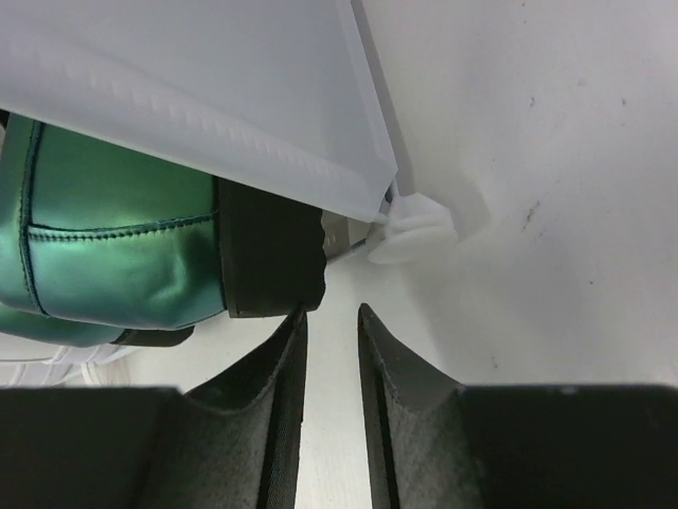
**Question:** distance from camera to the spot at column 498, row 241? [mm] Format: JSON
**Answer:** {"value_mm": 161}

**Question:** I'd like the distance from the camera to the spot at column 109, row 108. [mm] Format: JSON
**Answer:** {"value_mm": 77}

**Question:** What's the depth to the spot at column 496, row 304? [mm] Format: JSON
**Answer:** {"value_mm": 159}

